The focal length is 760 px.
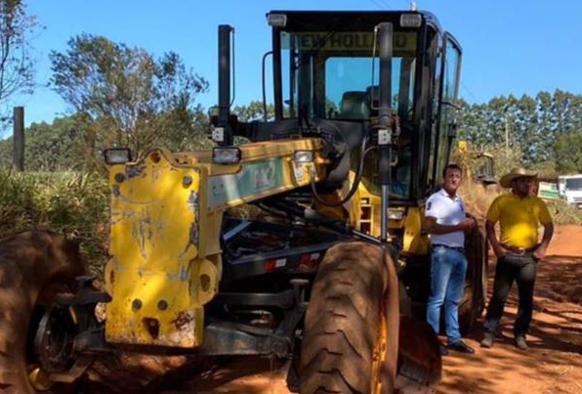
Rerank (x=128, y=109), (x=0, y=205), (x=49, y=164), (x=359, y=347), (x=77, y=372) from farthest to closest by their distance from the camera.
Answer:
1. (x=128, y=109)
2. (x=49, y=164)
3. (x=0, y=205)
4. (x=77, y=372)
5. (x=359, y=347)

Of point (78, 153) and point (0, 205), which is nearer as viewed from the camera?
point (0, 205)

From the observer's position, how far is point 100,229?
8.19 m

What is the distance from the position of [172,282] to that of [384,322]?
1.55 meters

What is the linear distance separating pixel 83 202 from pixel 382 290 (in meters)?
4.76

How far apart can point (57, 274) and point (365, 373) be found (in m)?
2.18

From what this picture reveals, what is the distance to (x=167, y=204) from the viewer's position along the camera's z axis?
404cm

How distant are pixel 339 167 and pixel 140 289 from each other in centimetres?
240

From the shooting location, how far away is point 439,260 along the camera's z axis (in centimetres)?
714

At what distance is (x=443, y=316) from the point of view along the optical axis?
7839 mm

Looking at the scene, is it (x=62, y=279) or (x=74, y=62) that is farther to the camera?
(x=74, y=62)

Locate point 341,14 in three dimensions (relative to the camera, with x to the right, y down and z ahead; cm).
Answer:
(46, -167, 703)

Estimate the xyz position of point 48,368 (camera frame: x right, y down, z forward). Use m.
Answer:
(-1.51, 1.06, 4.73)

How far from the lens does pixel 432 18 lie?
22.8 ft

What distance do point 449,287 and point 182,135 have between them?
931cm

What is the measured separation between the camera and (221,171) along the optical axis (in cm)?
430

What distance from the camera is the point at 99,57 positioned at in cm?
1740

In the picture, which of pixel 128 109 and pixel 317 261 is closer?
pixel 317 261

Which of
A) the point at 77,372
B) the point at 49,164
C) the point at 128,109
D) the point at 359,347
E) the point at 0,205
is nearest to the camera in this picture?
the point at 359,347

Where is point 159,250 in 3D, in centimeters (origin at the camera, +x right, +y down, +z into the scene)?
(-69, 28, 403)

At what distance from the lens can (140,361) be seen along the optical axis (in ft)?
21.1

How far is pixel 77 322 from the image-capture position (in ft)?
15.5

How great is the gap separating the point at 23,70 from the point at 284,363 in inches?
160
